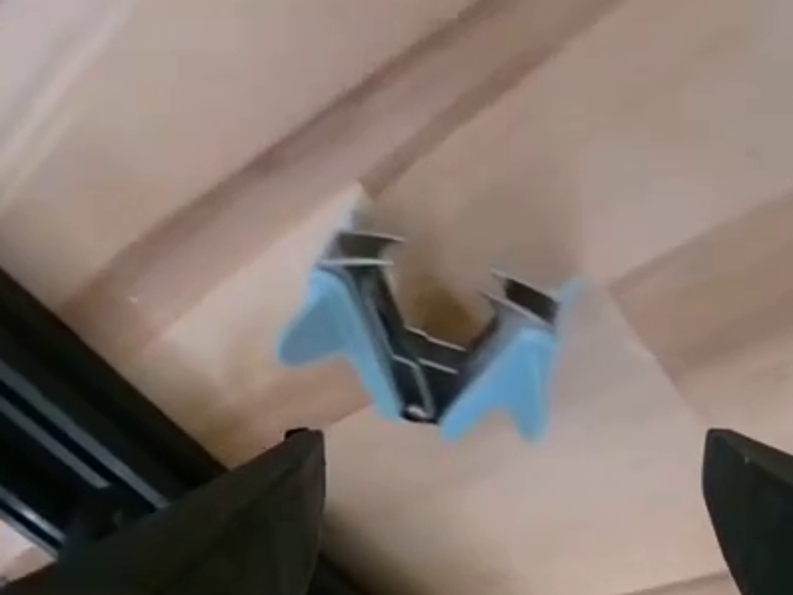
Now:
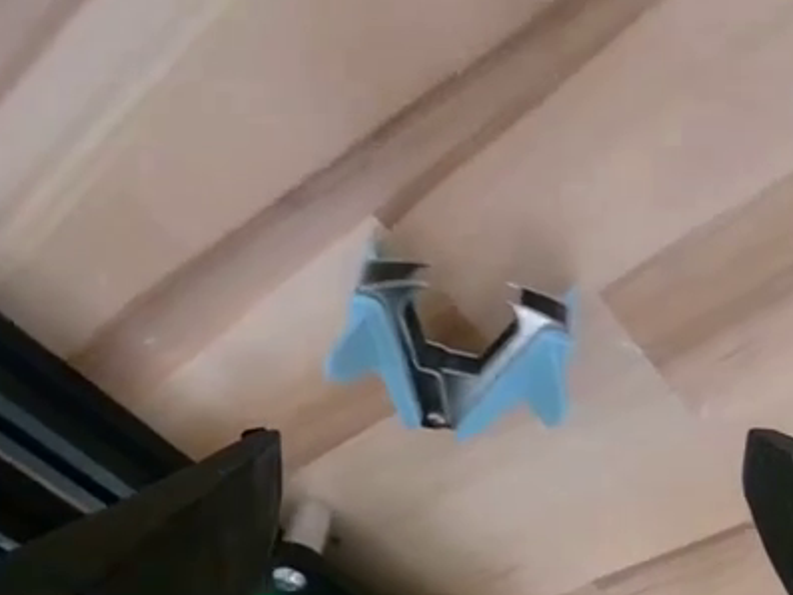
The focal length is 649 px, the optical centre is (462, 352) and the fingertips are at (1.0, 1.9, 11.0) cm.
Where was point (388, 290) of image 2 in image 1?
[353, 268]
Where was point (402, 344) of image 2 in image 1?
[372, 329]
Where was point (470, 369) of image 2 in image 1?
[452, 362]
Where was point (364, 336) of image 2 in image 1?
[325, 316]
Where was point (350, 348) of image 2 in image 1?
[308, 328]
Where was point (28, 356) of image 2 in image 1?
[16, 304]
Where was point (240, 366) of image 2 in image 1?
[223, 334]
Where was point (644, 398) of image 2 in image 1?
[654, 411]
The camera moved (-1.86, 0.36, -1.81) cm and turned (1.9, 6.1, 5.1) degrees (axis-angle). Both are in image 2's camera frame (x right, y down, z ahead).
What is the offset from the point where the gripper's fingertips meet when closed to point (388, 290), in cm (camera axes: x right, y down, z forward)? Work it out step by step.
Same point in image 1: (353, 268)
Lens distortion: small
Corrected for the turn = (353, 268) rotated by (-1.9, -6.1, -5.1) degrees = (275, 301)
Parallax in x = 275 - 388 = -113 px
Pixels from centre = 275 - 462 = -187 px
Depth = (focal length * move right - pixels from centre * move ahead) / parallax = (649 * (-1.86) - (-187) * (-1.81)) / (-113) = (-1207.14 - 338.47) / (-113) = -1545.61 / (-113) = 13.7 cm
Right of the camera = (x - centre x) * depth / focal length = (388 - 462) * 13.7 / 649 = -1.6 cm
Down from the camera = (y - centre y) * depth / focal length = (290 - 352) * 13.7 / 649 = -1.3 cm
Offset = (right, down, depth) - fingertips = (-1.6, -1.3, 13.7) - (1.0, 1.9, 11.0) = (-2.6, -3.2, 2.7) cm
Would closing now pinch that exact spot? no
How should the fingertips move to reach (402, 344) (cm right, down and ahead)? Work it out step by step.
Same point in image 1: (372, 329)
Lens distortion: small
Corrected for the turn = (372, 329) rotated by (-1.9, -6.1, -5.1) degrees = (300, 362)
Parallax in x = 300 - 402 = -102 px
Pixels from centre = 300 - 462 = -162 px
Depth = (focal length * move right - pixels from centre * move ahead) / parallax = (649 * (-1.86) - (-162) * (-1.81)) / (-102) = (-1207.14 - 293.22) / (-102) = -1500.36 / (-102) = 14.7 cm
Right of the camera = (x - centre x) * depth / focal length = (402 - 462) * 14.7 / 649 = -1.4 cm
Down from the camera = (y - centre y) * depth / focal length = (344 - 352) * 14.7 / 649 = -0.2 cm
Offset = (right, down, depth) - fingertips = (-1.4, -0.2, 14.7) - (1.0, 1.9, 11.0) = (-2.4, -2.1, 3.7) cm
Would closing now pinch that exact spot? no
